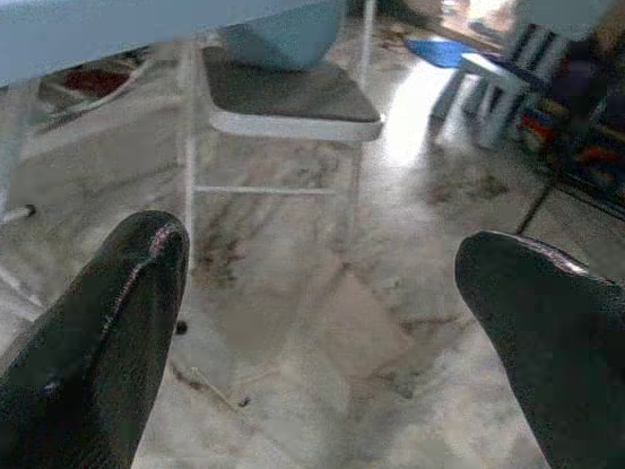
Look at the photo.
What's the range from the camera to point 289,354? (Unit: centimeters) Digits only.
98.0
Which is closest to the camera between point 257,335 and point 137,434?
point 137,434
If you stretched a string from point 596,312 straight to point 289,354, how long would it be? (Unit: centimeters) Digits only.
94.6
